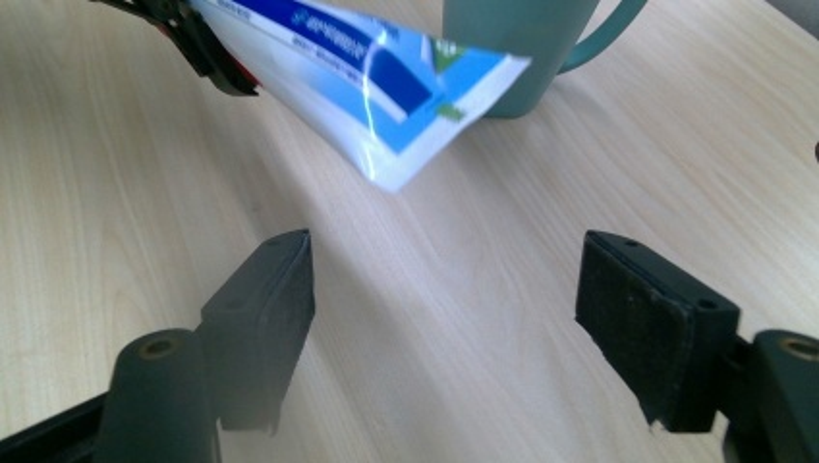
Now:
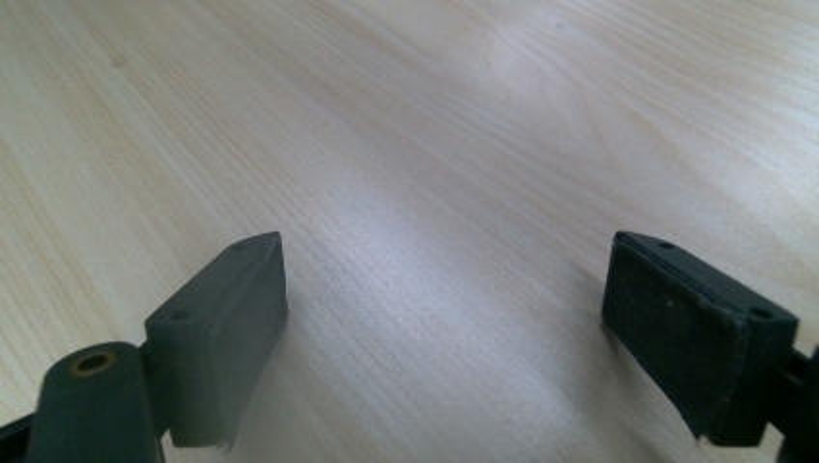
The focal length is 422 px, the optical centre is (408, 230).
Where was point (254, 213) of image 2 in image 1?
[312, 342]
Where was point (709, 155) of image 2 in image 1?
[580, 378]
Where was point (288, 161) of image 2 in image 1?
[338, 312]
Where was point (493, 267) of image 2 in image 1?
[429, 415]
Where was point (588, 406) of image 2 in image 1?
out of view
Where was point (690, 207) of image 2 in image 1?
[553, 410]
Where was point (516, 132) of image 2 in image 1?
[473, 329]
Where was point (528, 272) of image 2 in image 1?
[446, 424]
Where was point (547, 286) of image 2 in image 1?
[453, 435]
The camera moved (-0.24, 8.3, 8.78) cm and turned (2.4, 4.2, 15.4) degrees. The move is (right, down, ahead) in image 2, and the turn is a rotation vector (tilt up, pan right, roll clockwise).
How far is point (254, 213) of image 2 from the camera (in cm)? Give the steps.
Match in image 1: (312, 342)
Lens distortion: small
Without the rotation = (312, 342) rotated by (-2.4, -4.2, -15.4) degrees = (315, 390)
Shift in y = 390 − 213 = 177 px
Pixels from centre = 390 − 230 = 160 px
Depth = (focal length × move down − pixels from centre × move ahead) / shift = (422 × 8.3 − 160 × 8.78) / 177 = (3502.6 − 1404.8) / 177 = 2097.8 / 177 = 11.9 cm
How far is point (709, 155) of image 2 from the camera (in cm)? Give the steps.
Match in image 1: (580, 378)
Lens distortion: small
Without the rotation = (580, 378) rotated by (-2.4, -4.2, -15.4) degrees = (582, 347)
Shift in y = 347 − 155 = 192 px
Pixels from centre = 347 − 230 = 117 px
Depth = (focal length × move down − pixels from centre × move ahead) / shift = (422 × 8.3 − 117 × 8.78) / 192 = (3502.6 − 1027.26) / 192 = 2475.34 / 192 = 12.9 cm
